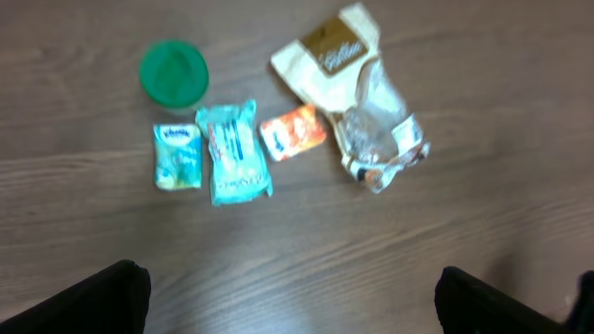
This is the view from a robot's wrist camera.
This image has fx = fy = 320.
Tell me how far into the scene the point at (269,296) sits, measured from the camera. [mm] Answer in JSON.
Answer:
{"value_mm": 427}
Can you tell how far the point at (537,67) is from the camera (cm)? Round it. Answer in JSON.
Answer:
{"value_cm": 52}
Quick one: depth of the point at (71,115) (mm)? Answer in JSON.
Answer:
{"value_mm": 365}
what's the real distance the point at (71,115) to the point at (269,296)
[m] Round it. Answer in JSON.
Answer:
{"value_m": 0.33}
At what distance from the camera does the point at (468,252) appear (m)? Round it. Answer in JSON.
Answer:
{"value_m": 0.50}
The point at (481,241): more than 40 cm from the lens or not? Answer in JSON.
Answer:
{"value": true}
